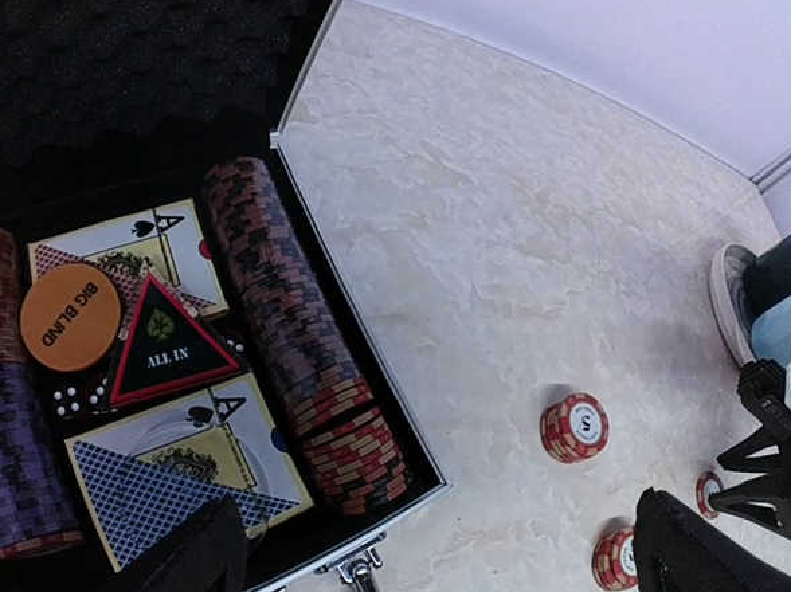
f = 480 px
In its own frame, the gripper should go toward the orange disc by 0.153 m to the left and 0.010 m up.
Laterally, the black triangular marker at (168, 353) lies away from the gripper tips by 0.113 m to the left.
